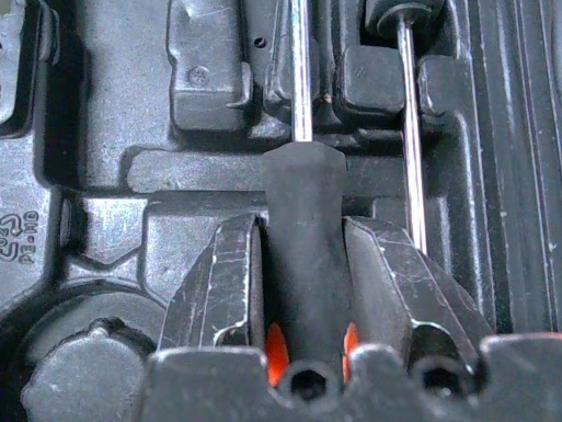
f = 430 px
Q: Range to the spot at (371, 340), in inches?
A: Around 3.2 inches
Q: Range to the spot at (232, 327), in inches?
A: Around 2.4 inches
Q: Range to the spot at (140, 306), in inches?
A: Around 4.4 inches
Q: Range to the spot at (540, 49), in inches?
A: Around 4.5 inches
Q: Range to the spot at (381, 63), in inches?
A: Around 4.6 inches
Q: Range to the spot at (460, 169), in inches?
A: Around 4.5 inches
